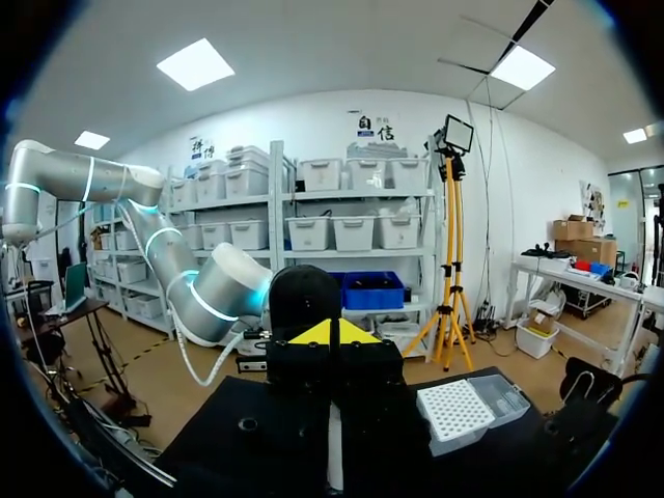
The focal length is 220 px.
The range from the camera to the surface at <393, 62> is 1.46 meters.
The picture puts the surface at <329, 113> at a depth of 1.99 meters.
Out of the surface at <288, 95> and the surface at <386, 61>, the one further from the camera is the surface at <288, 95>.
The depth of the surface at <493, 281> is 1.97 meters.
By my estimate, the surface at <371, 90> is 1.94 meters from the camera.
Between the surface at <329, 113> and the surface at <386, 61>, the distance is 0.82 meters.
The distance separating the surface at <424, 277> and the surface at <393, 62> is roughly 2.04 meters.
